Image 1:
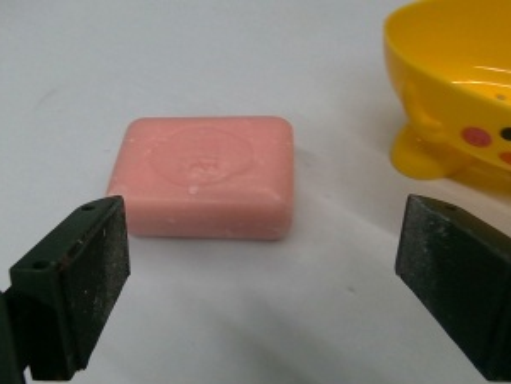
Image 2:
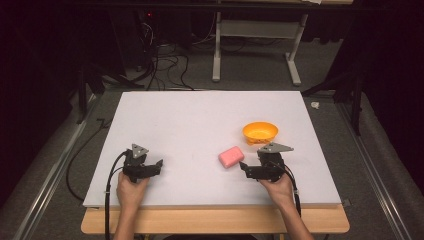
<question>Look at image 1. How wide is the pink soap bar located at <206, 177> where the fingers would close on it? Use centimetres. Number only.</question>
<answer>7.4</answer>
